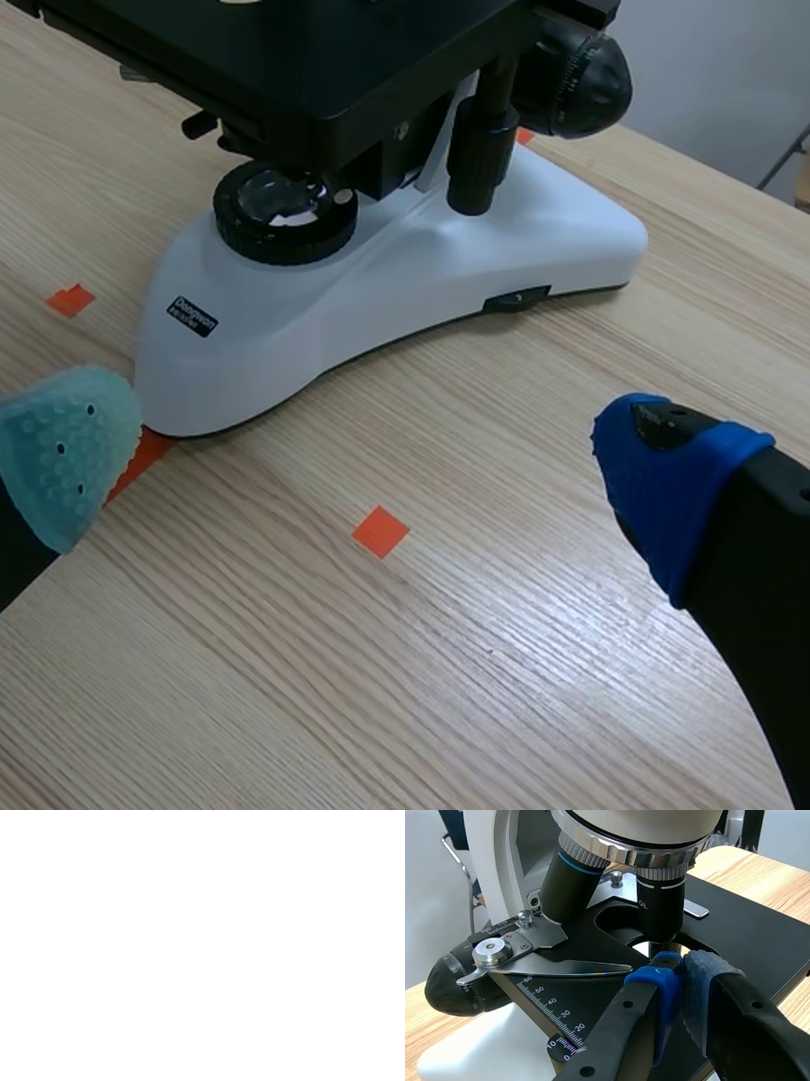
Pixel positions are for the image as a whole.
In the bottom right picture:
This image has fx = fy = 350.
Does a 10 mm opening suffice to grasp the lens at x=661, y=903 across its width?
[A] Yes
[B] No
B
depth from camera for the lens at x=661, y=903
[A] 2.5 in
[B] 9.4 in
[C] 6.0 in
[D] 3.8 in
C
